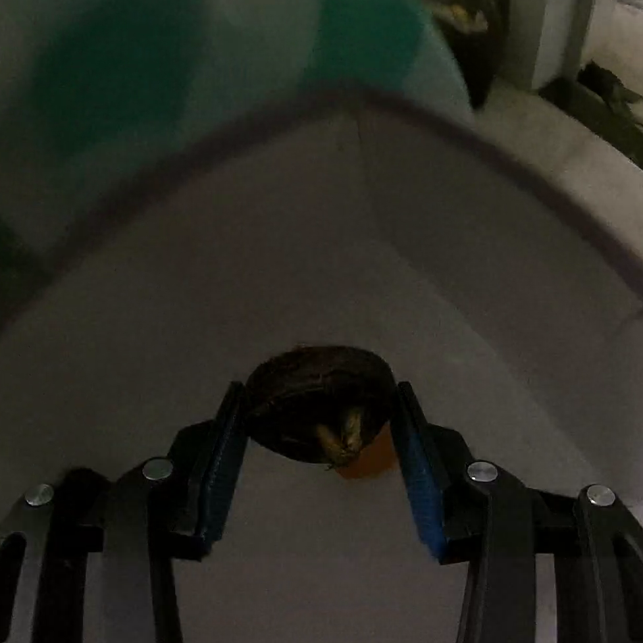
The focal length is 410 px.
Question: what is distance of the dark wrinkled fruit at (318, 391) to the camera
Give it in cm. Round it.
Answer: Roughly 10 cm.

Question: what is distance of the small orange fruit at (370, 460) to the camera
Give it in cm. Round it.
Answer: Roughly 19 cm.

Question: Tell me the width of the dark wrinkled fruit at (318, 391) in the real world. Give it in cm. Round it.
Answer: Approximately 4 cm.

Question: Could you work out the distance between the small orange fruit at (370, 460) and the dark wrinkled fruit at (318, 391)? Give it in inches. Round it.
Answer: Estimated: 4 in.

